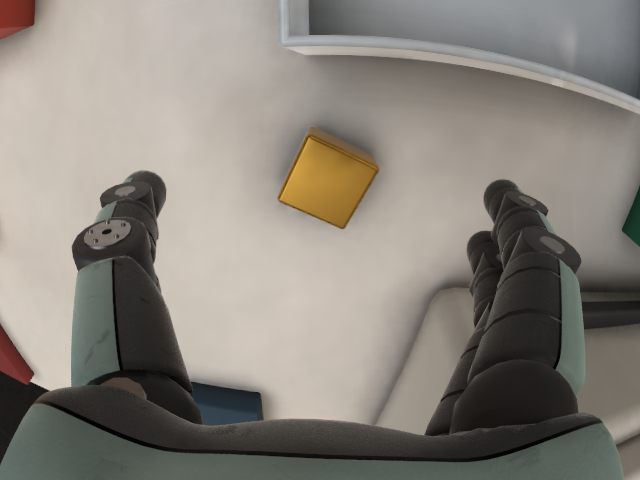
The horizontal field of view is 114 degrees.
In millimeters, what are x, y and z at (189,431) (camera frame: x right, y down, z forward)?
(-17, 26, 35)

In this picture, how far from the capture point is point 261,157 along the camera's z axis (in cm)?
22.6

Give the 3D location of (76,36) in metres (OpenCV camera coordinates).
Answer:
(-0.194, -0.162, 0.169)

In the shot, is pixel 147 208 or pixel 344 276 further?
pixel 344 276

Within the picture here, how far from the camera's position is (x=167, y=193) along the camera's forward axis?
0.794ft

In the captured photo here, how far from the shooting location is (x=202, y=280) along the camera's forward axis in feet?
0.94

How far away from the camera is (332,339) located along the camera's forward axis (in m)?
0.32

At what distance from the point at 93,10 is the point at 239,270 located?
0.26m

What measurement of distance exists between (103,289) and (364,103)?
0.628ft

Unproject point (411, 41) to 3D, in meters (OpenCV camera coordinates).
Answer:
(0.031, -0.067, 0.091)

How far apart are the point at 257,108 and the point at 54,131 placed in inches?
7.71

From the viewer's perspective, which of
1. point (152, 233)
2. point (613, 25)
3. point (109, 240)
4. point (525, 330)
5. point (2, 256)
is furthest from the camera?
point (2, 256)

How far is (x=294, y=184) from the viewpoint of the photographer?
207 mm

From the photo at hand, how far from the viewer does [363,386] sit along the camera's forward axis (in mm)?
370

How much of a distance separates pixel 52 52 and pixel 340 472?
0.33m

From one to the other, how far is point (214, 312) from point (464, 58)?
300 mm

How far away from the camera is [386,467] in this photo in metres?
0.03

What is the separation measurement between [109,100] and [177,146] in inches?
2.86

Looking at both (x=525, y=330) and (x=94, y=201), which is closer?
(x=525, y=330)

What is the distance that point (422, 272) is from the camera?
27.5 cm

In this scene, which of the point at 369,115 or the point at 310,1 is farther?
the point at 369,115

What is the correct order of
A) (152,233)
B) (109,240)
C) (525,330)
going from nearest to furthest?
1. (525,330)
2. (109,240)
3. (152,233)

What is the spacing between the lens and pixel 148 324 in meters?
0.07
